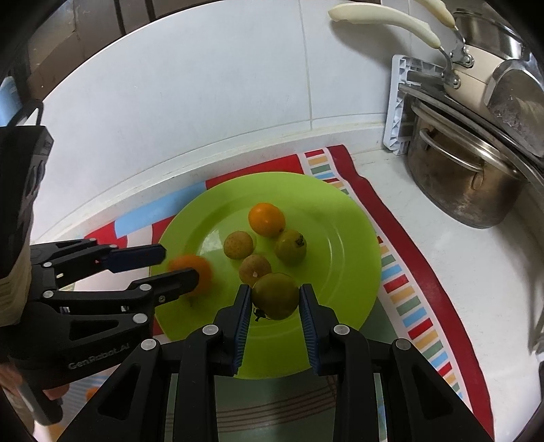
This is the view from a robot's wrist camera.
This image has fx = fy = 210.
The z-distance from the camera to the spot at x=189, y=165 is 24.8 centimeters.
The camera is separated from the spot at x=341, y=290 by 15.8 centimeters.
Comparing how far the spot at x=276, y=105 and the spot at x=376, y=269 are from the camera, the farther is the spot at x=276, y=105.
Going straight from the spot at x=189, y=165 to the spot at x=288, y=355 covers 24.3 centimeters.
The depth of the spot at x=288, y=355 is 12.9 centimeters.
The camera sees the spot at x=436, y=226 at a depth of 19.5 centimeters.
